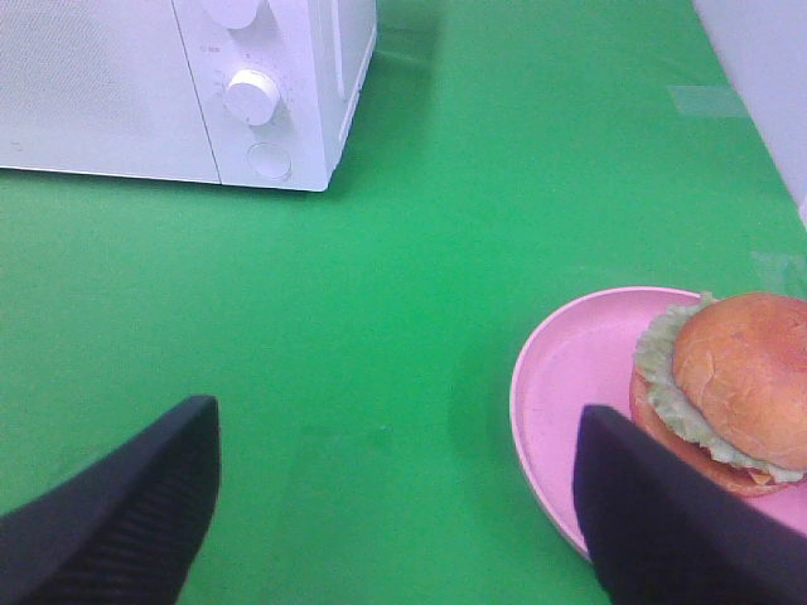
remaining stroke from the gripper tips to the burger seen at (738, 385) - 18 centimeters
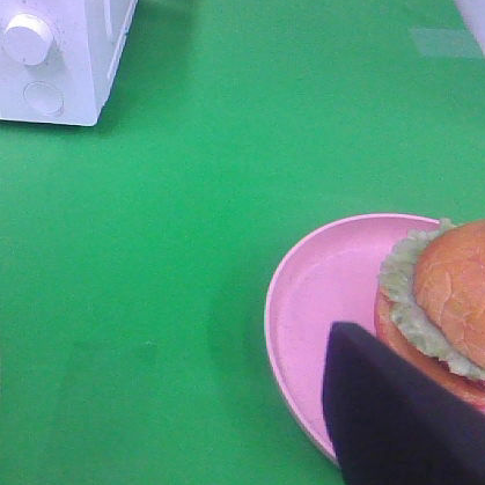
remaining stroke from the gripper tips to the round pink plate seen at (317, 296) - 27 centimeters
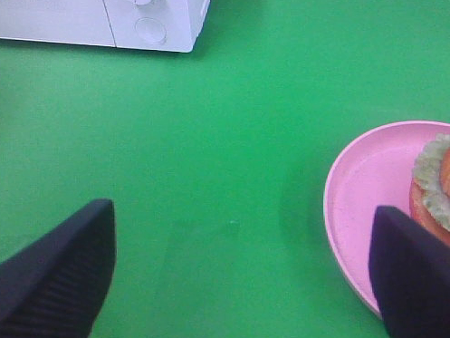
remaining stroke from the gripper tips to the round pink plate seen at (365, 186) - 27 centimeters
